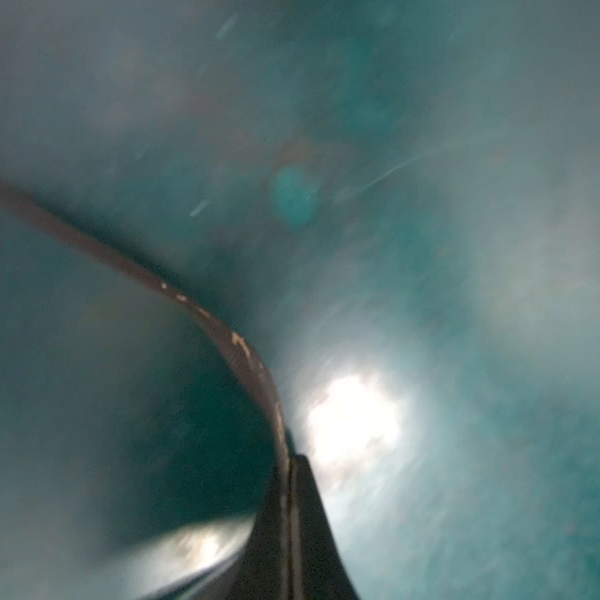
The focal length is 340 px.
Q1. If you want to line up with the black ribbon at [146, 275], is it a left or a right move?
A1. Left, that's it.

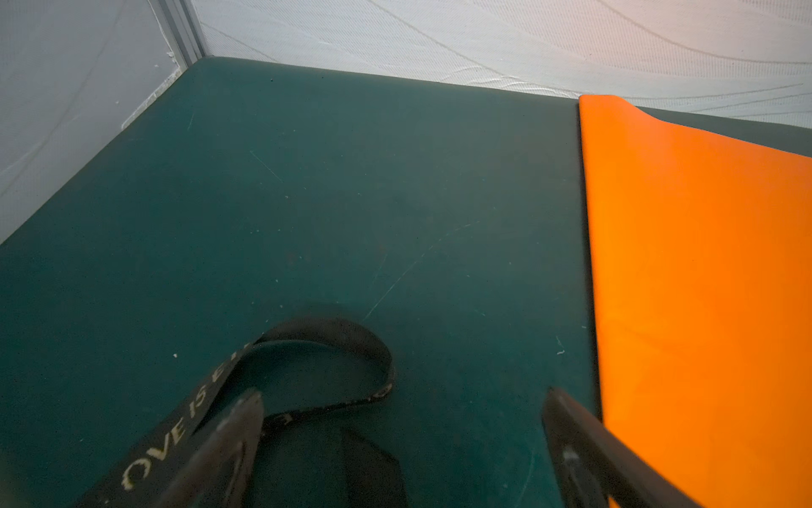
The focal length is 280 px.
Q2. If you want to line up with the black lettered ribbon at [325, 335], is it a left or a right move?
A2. Left, that's it.

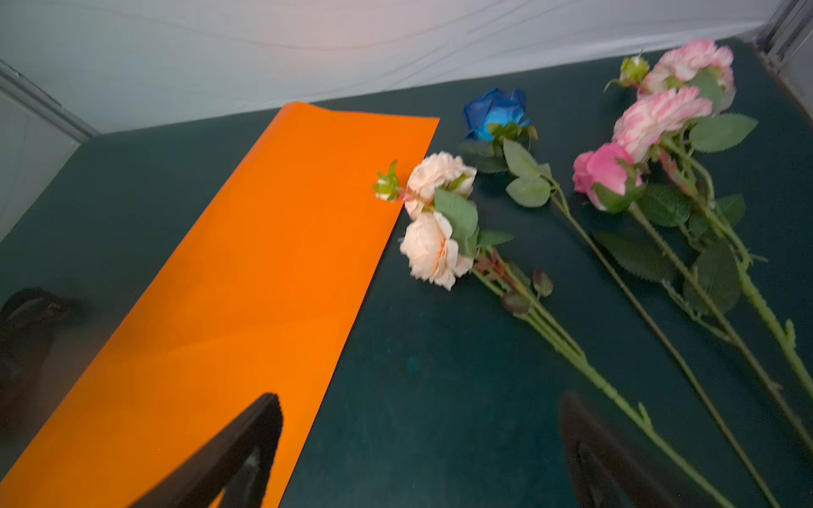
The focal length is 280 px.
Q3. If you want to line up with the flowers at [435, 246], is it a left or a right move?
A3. Right, that's it.

